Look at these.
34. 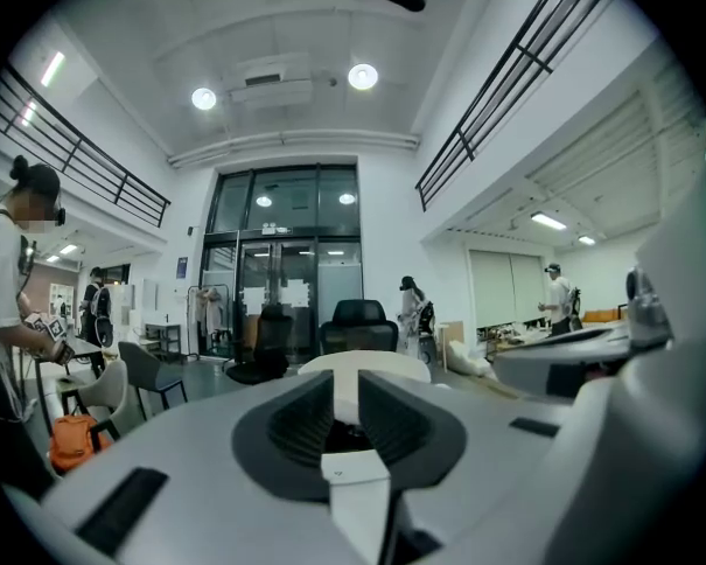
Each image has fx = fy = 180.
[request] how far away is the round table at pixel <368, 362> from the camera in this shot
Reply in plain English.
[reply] The distance from the camera to the round table at pixel <368, 362> comes out to 0.51 meters.
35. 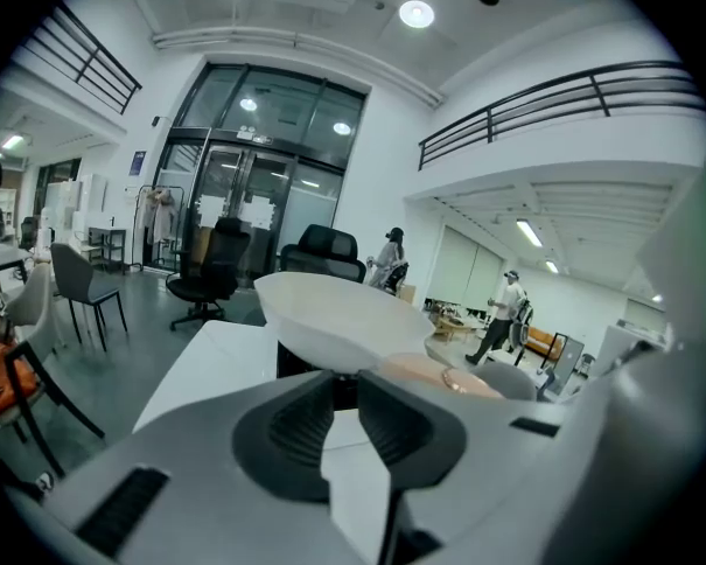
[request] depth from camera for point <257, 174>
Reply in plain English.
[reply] Point <257, 174> sits 2.49 meters from the camera.
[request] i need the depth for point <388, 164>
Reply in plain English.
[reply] The camera sees point <388, 164> at a depth of 2.88 meters.
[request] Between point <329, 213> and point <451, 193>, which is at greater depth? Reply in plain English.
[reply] Of the two, point <329, 213> and point <451, 193>, the farther is point <329, 213>.
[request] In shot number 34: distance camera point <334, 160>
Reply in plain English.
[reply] Relative to the camera, point <334, 160> sits at a depth of 3.65 meters.
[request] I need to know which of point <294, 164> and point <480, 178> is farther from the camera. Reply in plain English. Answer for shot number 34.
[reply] Of point <294, 164> and point <480, 178>, the more distant from the viewpoint is point <294, 164>.
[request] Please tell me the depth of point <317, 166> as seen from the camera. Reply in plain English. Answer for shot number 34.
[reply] Point <317, 166> lies at roughly 3.74 meters from the camera.
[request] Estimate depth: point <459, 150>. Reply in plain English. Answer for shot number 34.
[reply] Relative to the camera, point <459, 150> sits at a depth of 2.08 meters.
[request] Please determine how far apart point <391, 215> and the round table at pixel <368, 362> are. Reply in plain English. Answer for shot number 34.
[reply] The direct distance between point <391, 215> and the round table at pixel <368, 362> works out to 3.38 meters.
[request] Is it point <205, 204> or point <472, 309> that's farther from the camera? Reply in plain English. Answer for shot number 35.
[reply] Depth comparison of point <205, 204> and point <472, 309>: the farther is point <472, 309>.
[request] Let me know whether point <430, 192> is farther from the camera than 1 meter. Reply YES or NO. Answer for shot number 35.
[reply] YES
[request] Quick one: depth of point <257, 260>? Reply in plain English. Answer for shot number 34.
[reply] In camera coordinates, point <257, 260> has a depth of 3.28 meters.
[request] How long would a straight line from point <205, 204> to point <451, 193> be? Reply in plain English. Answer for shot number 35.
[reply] Point <205, 204> and point <451, 193> sit about 4.06 meters from each other.
